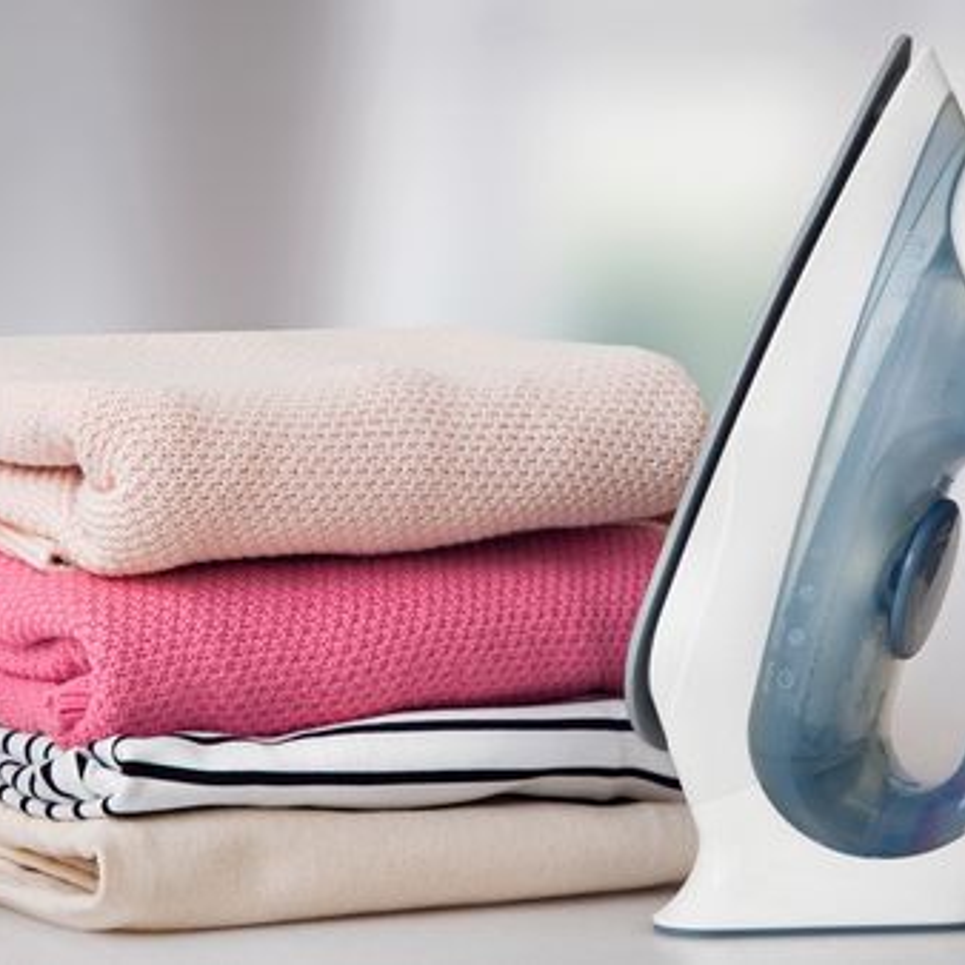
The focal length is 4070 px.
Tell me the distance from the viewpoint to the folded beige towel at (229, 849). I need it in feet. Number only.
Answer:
4.4
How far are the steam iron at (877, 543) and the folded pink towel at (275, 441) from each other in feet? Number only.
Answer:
0.7
